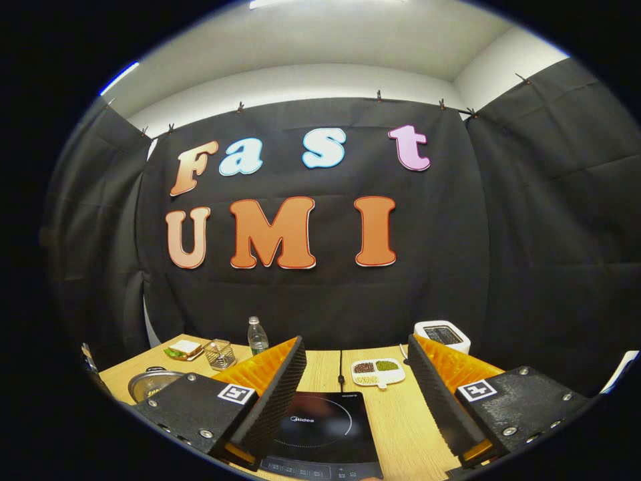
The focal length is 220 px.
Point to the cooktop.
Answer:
(321, 428)

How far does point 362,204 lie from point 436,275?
472mm

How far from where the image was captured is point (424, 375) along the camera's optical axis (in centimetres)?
8.8

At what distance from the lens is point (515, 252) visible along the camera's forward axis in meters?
0.623

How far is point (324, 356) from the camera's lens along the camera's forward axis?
0.697 m

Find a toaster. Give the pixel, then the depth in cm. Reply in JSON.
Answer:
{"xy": [442, 334], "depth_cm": 44.7}

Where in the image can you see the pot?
(149, 383)

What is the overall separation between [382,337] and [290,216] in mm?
714

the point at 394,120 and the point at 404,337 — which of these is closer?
the point at 404,337

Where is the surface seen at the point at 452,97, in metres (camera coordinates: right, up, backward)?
(0.907, 1.235, -1.004)

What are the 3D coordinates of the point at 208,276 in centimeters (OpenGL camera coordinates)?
(-52.2, -17.8, -87.5)

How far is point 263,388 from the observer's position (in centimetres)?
7.9

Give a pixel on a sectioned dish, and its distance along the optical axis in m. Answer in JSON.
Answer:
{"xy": [378, 371], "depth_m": 0.523}

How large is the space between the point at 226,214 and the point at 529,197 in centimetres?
133.8

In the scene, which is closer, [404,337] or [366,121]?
[404,337]

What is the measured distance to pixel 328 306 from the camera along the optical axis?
2.776 ft

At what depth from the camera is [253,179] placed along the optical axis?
91.2cm

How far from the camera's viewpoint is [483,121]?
76.4cm

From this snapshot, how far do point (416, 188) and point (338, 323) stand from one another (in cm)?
75.5

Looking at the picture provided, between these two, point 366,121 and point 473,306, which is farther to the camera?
point 366,121

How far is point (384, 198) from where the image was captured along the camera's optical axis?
0.867 m
